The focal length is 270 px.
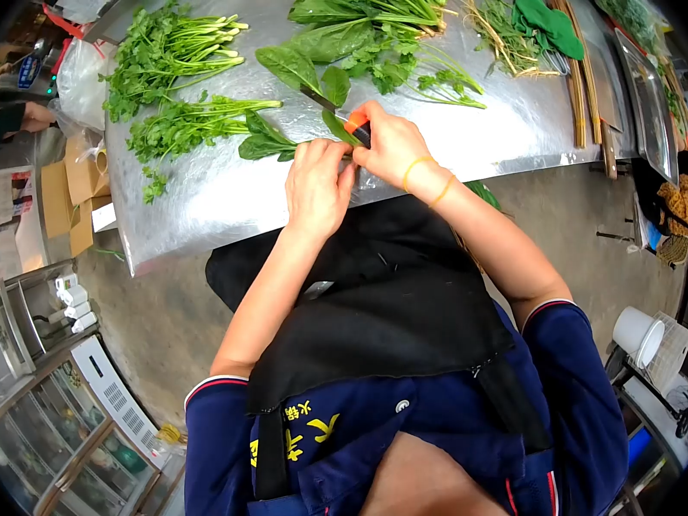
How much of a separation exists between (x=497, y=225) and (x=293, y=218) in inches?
9.10

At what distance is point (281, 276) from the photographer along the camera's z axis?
29.4cm

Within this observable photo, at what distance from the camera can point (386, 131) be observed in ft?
0.830

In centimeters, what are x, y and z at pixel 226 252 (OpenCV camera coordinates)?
(-28.3, -1.3, 59.3)

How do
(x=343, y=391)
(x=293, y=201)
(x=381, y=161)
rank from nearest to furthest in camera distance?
(x=343, y=391) → (x=381, y=161) → (x=293, y=201)

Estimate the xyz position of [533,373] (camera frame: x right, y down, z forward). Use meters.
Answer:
(0.144, 0.087, 0.148)

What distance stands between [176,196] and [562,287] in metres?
0.558

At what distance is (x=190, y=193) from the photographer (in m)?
0.366

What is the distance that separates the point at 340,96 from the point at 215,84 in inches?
8.80

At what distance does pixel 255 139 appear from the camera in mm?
328

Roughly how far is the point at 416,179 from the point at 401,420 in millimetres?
217

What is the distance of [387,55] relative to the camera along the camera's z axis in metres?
0.306

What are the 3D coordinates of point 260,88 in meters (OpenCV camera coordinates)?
(-0.125, -0.258, 0.327)

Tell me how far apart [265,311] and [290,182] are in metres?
0.154

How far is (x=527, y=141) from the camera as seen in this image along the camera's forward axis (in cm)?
31.6

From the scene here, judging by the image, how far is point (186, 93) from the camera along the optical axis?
1.090 feet

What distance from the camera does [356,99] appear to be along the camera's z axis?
1.072ft

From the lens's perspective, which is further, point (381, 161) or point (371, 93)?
point (371, 93)

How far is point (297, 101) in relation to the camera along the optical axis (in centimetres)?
32.8

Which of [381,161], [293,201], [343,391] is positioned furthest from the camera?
[293,201]

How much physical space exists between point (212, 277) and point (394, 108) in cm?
53.4

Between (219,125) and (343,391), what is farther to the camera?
(219,125)
